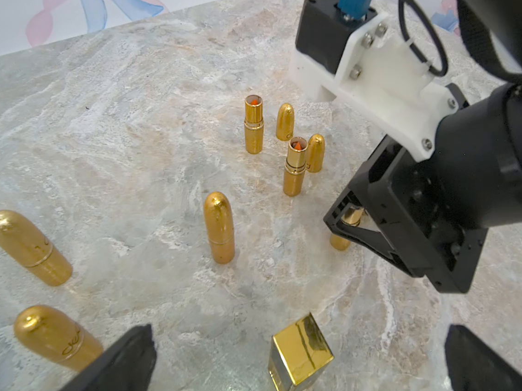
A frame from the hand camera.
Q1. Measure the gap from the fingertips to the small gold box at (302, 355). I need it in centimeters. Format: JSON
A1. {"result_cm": 6.4}

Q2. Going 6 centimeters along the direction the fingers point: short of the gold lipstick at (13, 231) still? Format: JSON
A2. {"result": true}

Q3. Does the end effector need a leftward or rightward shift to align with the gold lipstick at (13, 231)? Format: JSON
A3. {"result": "left"}

